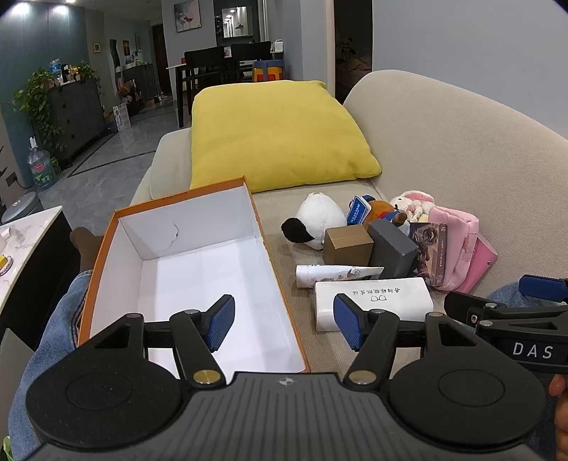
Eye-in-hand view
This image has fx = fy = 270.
**Question:** Now find how far the orange box at (x=201, y=283) is from the point at (x=232, y=24). (in feet)
**Answer:** Straight line: 15.7 feet.

**Question:** The point at (x=260, y=56) or the orange box at (x=201, y=283): which one is nearer the camera?
**Answer:** That's the orange box at (x=201, y=283).

**Question:** the camera and the yellow cushion at (x=277, y=138) less than 0.96 feet apart?
**Answer:** No.

